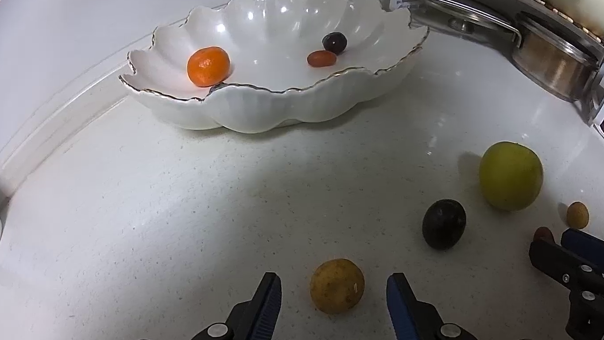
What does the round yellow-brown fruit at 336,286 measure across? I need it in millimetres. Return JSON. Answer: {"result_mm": 27}
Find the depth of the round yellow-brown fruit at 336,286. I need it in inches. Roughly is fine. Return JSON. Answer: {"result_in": 5}
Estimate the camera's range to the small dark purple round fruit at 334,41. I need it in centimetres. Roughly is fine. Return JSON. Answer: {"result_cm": 26}
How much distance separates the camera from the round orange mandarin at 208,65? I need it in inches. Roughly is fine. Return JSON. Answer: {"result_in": 9}
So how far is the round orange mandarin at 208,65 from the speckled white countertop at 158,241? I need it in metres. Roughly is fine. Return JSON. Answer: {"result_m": 0.17}
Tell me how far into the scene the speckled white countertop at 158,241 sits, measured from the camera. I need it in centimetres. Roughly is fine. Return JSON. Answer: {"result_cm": 15}
